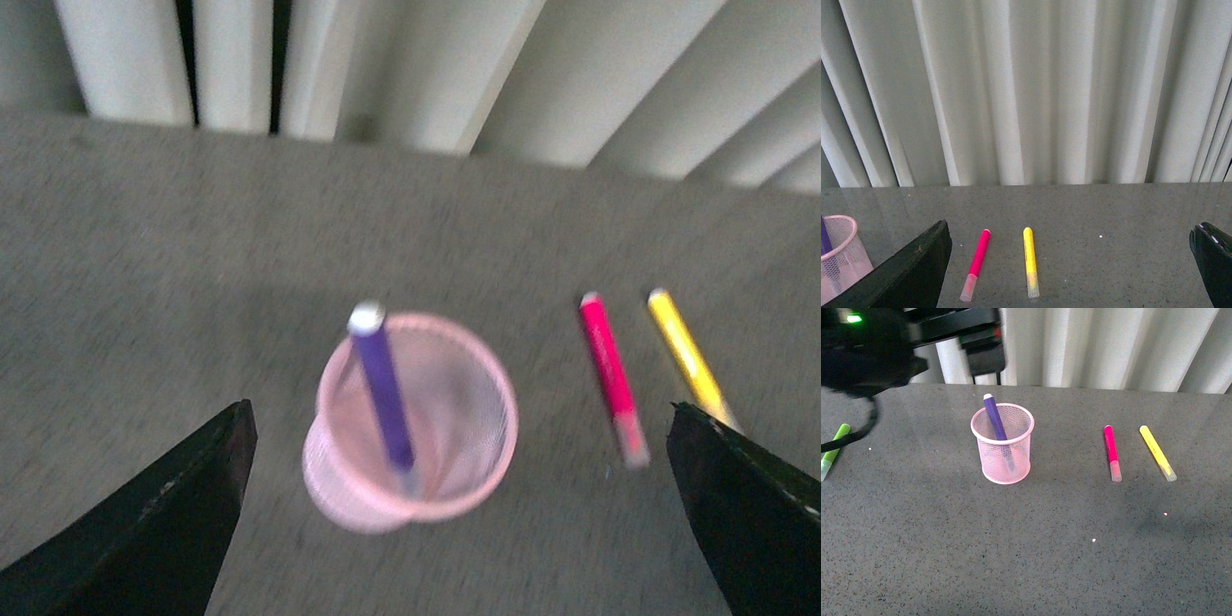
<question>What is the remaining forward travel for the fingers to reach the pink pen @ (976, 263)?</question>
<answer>23.7 centimetres</answer>
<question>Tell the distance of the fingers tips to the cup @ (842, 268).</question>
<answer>38.3 centimetres</answer>
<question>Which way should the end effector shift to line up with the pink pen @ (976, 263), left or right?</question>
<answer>left</answer>
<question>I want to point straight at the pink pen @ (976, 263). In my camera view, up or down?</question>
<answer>down</answer>
